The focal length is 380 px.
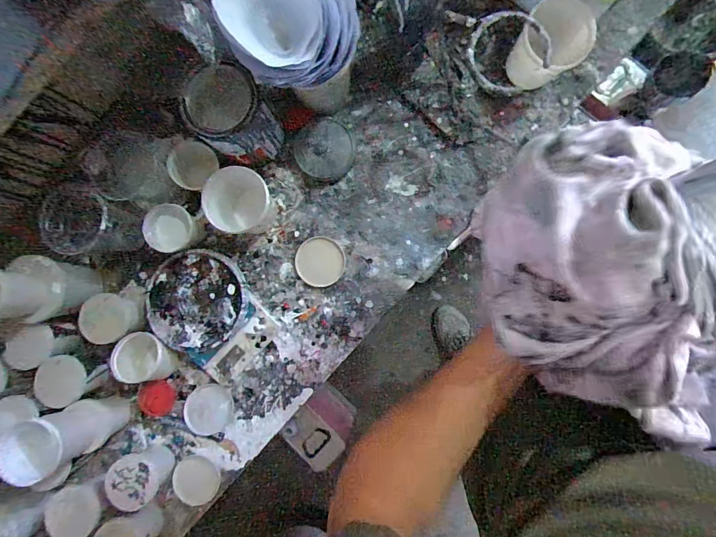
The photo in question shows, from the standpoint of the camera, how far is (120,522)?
513 millimetres

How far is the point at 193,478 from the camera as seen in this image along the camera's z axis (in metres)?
0.574

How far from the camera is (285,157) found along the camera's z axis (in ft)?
1.976

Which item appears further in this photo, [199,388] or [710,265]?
[199,388]

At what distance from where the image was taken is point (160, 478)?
53.9 centimetres

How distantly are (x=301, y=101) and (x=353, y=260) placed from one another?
254 mm

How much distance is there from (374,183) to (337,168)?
0.207ft

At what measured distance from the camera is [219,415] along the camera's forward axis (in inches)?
23.07

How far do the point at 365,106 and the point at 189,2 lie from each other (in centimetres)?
27.9

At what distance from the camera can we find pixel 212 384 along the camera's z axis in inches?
23.49

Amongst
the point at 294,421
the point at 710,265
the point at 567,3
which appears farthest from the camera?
the point at 294,421

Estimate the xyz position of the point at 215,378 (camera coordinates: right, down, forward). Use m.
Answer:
(-0.221, 0.170, 0.589)

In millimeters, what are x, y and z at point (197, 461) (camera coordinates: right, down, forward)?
(-244, 294, 580)

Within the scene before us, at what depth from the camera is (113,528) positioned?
1.673 ft

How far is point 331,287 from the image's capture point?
607 mm

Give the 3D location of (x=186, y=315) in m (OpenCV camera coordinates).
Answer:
(-0.259, 0.072, 0.576)

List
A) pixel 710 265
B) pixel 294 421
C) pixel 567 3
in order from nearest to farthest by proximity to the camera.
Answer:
pixel 710 265
pixel 567 3
pixel 294 421

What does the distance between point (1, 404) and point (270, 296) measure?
0.386 meters

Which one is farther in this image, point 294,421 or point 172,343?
point 294,421

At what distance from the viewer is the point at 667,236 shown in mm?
177

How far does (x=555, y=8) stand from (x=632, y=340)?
0.520 metres

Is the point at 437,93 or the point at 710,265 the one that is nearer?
the point at 710,265

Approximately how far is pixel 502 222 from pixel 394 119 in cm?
43.6
